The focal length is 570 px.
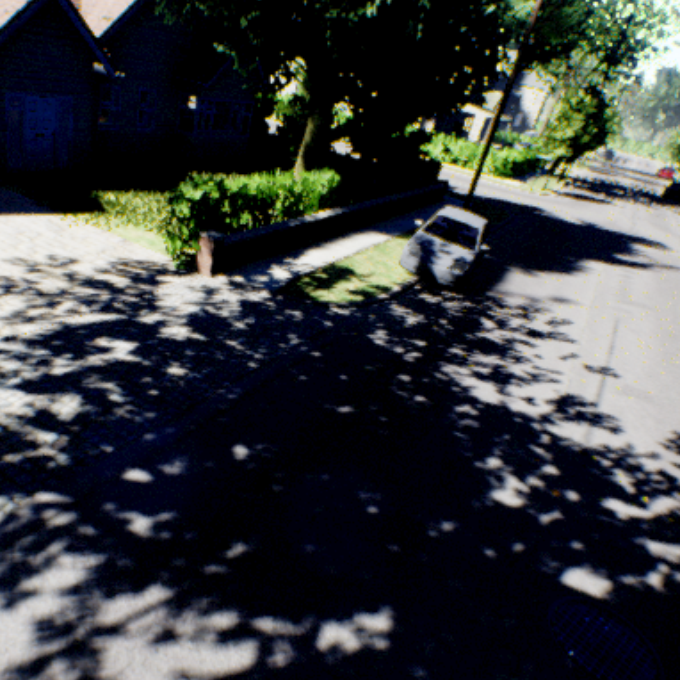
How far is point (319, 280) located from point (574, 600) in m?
9.38

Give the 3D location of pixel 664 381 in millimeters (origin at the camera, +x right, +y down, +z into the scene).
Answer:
(7343, 1019, 14059)

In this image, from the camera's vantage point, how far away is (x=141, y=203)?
55.1 ft

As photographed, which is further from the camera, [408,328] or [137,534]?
[408,328]

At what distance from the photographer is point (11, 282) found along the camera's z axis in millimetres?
10346

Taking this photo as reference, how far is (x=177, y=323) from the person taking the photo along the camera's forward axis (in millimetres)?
10435

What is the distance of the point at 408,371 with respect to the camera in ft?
36.6

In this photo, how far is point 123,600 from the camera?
5.07 meters

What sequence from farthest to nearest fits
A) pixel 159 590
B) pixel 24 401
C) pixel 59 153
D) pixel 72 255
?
pixel 59 153, pixel 72 255, pixel 24 401, pixel 159 590

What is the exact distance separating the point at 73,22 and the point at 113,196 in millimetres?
5153

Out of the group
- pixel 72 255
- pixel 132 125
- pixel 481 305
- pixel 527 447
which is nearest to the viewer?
pixel 527 447

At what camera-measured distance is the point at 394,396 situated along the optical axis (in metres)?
10.1

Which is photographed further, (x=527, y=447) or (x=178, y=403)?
(x=527, y=447)

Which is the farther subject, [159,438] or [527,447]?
[527,447]

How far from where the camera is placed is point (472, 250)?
55.1 feet

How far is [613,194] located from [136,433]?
173ft

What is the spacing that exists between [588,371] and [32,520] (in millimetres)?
11844

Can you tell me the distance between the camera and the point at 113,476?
6480 mm

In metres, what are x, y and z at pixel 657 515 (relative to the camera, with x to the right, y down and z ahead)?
(4.62, 2.62, 8.92)

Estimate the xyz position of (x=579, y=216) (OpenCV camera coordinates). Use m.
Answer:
(13.65, -7.06, 35.58)

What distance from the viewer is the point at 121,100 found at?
845 inches

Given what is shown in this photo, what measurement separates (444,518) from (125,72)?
2070 centimetres

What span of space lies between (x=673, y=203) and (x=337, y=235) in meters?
49.1
